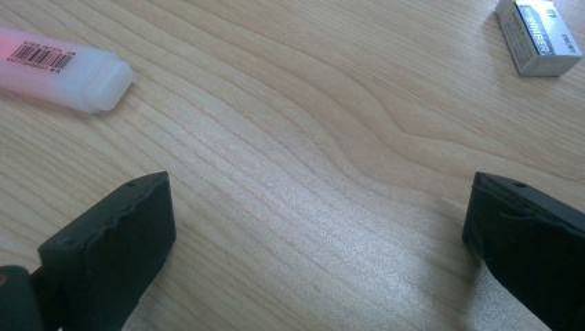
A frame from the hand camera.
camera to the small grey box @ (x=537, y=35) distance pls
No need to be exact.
12 cm

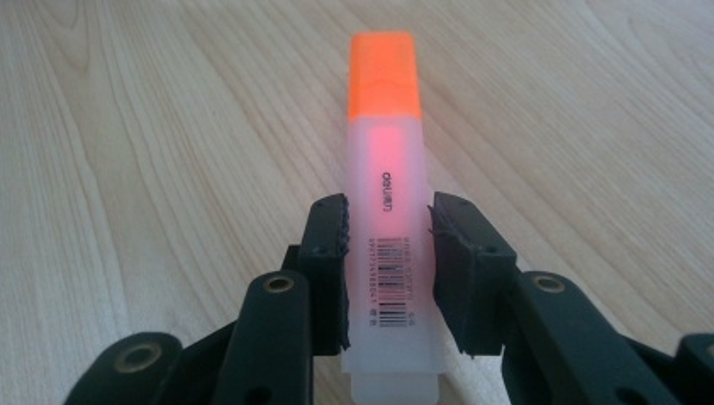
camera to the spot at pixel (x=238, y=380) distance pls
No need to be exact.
5 cm

